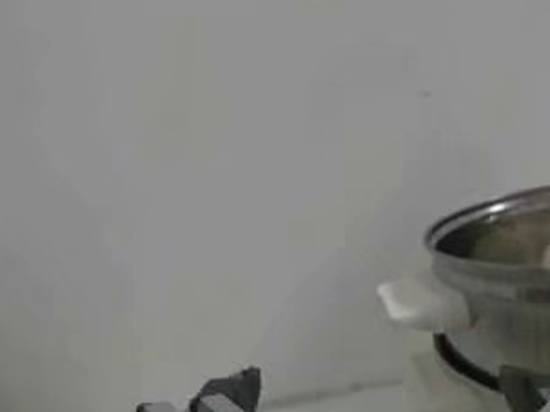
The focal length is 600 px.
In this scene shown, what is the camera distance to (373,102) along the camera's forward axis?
65.6 cm

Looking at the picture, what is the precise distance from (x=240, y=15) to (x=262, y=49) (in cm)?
4.1

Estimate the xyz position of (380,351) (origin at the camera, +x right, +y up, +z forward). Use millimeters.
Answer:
(126, -172, 694)

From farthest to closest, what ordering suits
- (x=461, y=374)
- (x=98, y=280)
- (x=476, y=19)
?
(x=98, y=280)
(x=476, y=19)
(x=461, y=374)

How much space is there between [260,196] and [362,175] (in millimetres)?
116

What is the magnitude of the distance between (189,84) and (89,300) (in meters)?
0.267

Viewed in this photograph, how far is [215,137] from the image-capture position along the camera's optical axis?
66.9 centimetres

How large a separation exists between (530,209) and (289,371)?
1.174ft

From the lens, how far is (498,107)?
2.129 ft

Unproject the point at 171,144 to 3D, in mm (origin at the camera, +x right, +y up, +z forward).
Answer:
(-110, 66, 673)

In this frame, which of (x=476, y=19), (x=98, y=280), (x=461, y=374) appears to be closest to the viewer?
(x=461, y=374)

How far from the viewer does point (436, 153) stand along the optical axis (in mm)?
659

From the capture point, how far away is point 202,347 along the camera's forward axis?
70.3cm

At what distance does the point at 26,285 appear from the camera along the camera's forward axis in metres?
0.702

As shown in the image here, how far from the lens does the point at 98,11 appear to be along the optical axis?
2.159 feet

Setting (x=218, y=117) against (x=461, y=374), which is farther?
(x=218, y=117)

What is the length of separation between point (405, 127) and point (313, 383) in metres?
0.317

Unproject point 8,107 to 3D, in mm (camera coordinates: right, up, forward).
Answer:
(-279, 102, 676)

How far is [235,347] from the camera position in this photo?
70.2 centimetres

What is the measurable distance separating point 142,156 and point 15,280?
0.202 meters

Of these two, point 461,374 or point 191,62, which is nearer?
point 461,374

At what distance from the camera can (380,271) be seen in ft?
2.234
